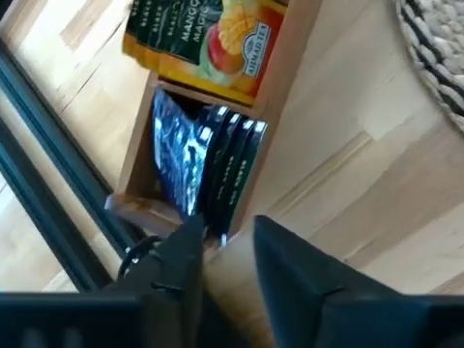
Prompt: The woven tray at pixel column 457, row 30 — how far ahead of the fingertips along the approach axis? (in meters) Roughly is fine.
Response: around 0.09 meters

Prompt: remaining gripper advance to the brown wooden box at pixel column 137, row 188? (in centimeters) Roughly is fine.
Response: around 10 centimeters

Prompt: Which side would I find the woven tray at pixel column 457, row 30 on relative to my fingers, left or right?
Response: right

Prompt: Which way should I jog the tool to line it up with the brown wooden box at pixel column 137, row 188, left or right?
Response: left

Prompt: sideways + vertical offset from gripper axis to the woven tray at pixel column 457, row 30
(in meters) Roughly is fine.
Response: right by 0.13 meters / up by 0.07 meters

